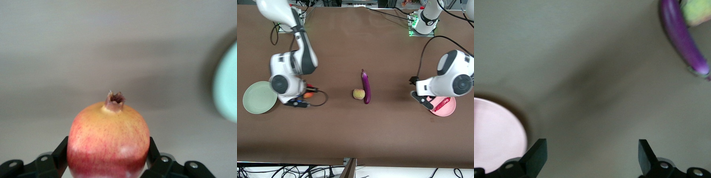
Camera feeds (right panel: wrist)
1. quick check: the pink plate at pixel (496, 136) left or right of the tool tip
left
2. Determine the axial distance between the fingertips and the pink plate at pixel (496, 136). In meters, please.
0.150
